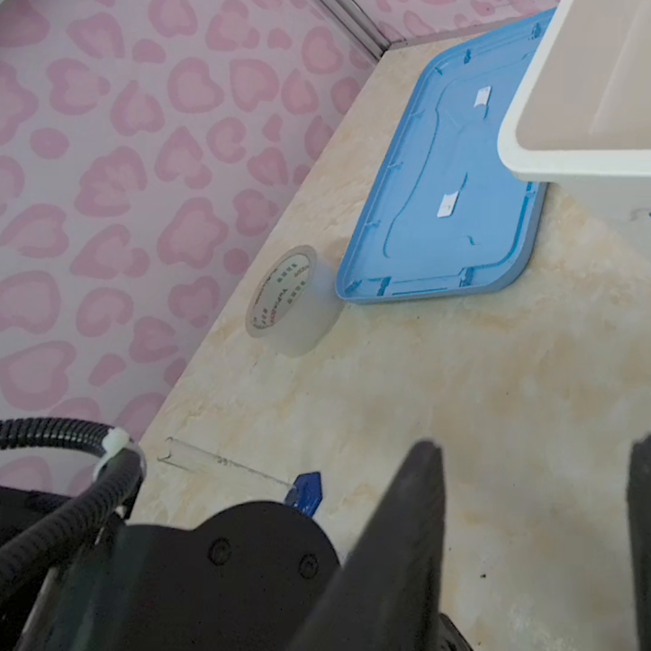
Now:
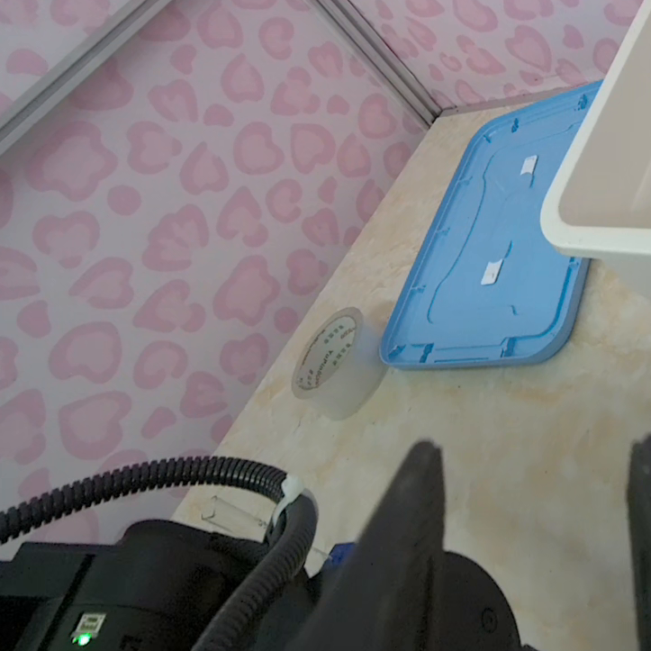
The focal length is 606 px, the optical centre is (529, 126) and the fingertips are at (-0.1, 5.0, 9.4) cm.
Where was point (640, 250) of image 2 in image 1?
[600, 172]
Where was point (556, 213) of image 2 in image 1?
[513, 139]
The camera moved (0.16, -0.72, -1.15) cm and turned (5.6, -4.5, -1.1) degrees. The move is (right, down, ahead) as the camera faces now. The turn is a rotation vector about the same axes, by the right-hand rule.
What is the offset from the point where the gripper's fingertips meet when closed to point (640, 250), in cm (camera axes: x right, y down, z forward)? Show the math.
Same point in image 1: (600, 172)
Lens distortion: small, but non-square pixels can throw off triangulation
Depth by eye ≈ 28.3 cm
Right of the camera ≈ 5.2 cm
Down from the camera ≈ 5.4 cm
From the fingertips = (right, down, depth) - fingertips = (5.2, 5.4, 28.3) - (-0.1, 5.0, 9.4) = (5.3, 0.4, 18.9) cm
Between the fingers? no
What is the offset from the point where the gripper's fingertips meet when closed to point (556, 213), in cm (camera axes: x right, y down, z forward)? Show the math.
Same point in image 1: (513, 139)
Lens distortion: small, but non-square pixels can throw off triangulation
Depth by eye ≈ 34.0 cm
Right of the camera ≈ 1.5 cm
Down from the camera ≈ 4.6 cm
From the fingertips = (right, down, depth) - fingertips = (1.5, 4.6, 34.0) - (-0.1, 5.0, 9.4) = (1.6, -0.4, 24.6) cm
Between the fingers? no
